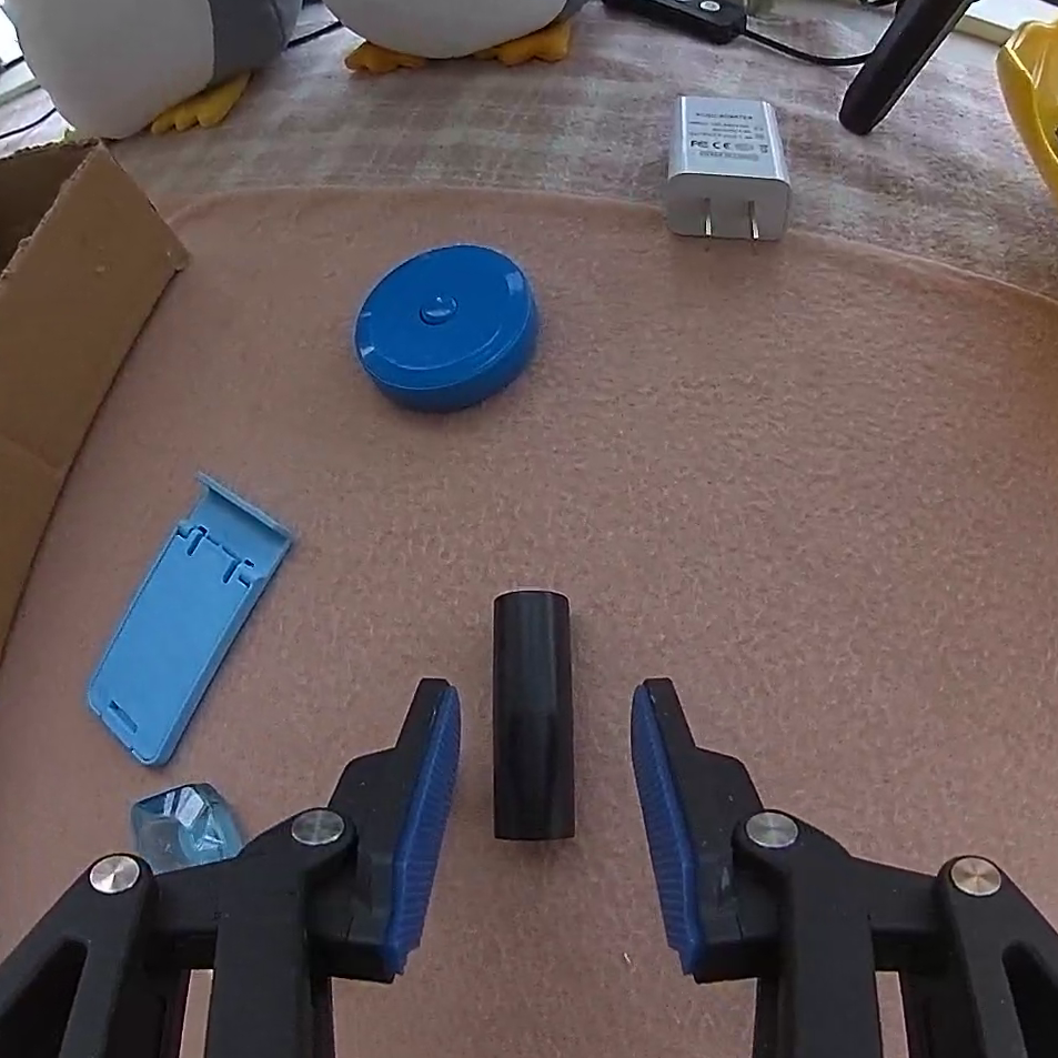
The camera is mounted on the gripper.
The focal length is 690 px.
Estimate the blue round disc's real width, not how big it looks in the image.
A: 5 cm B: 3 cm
A
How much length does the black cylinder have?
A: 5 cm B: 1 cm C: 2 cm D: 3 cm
A
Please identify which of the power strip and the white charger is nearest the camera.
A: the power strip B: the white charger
B
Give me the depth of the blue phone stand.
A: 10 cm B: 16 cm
B
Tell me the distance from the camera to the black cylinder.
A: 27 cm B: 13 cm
B
